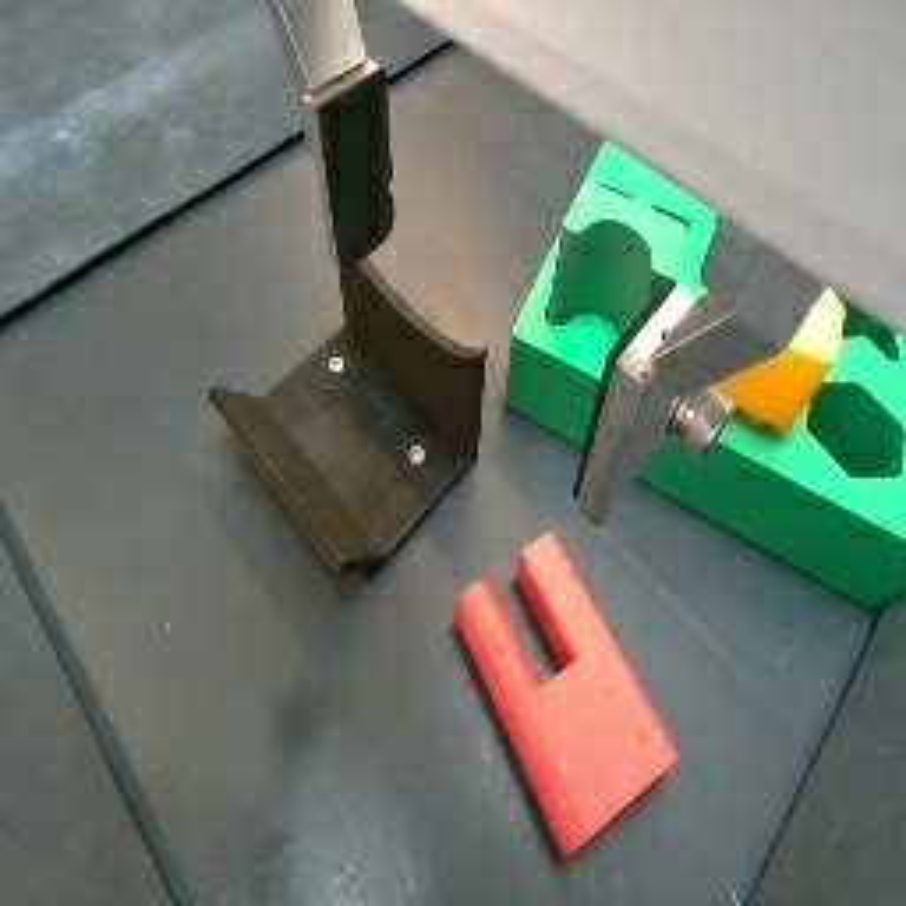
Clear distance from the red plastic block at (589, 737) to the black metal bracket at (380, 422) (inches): 1.7
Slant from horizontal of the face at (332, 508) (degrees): 49
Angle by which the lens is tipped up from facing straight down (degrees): 35
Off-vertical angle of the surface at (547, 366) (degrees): 1
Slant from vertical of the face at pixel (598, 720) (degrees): 90
